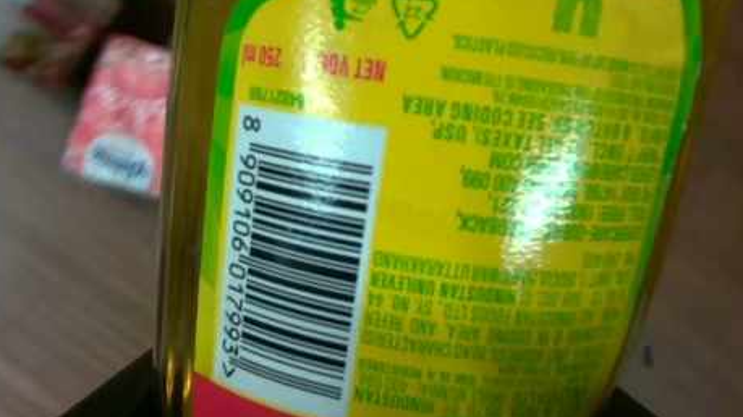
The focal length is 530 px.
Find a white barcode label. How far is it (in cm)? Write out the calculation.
Pixel: (309, 157)
Endpoints: (275, 405), (313, 116)
Span in pixels = sqrt((313 - 275)^2 + (405 - 116)^2) = 291 px
Actual span ≈ 3.2 cm
Distance from the camera = focal length * actual span / span in pixels = 530 * 3.2 / 291 = 5.8 cm
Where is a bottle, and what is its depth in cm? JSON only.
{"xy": [450, 34], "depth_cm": 5.2}
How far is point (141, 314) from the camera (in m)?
0.287
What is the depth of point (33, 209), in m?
0.287
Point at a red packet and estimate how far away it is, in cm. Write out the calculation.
Pixel: (115, 144)
Endpoints: (109, 185), (144, 43)
Span in pixels = sqrt((144 - 109)^2 + (185 - 43)^2) = 146 px
Actual span ≈ 7.4 cm
Distance from the camera = focal length * actual span / span in pixels = 530 * 7.4 / 146 = 26.9 cm
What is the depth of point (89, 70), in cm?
29.0
